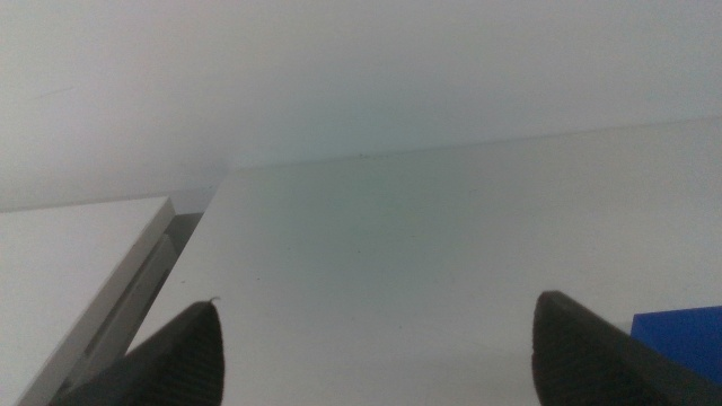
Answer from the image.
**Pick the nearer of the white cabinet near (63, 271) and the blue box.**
blue box

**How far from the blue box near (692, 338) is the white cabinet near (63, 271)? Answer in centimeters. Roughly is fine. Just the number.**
52

